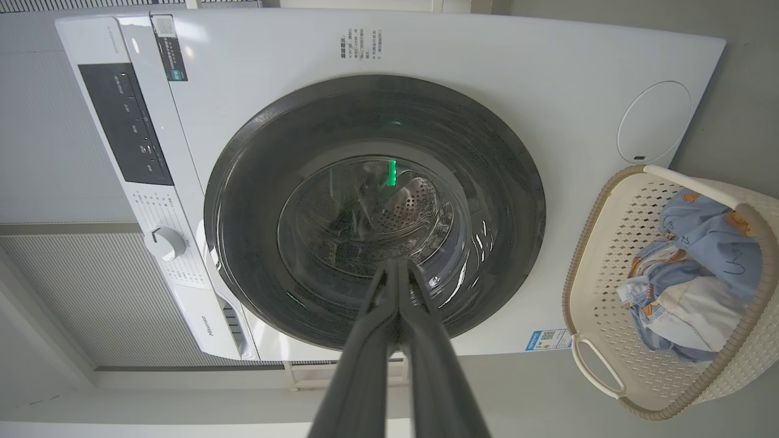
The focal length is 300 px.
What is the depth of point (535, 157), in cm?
41.3
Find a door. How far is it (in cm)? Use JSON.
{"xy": [505, 183], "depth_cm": 40.0}
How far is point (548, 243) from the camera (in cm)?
49.6
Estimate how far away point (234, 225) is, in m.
0.412
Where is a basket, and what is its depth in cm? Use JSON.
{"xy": [614, 243], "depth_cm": 46.1}
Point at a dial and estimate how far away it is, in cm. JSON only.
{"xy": [166, 241], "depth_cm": 44.2}
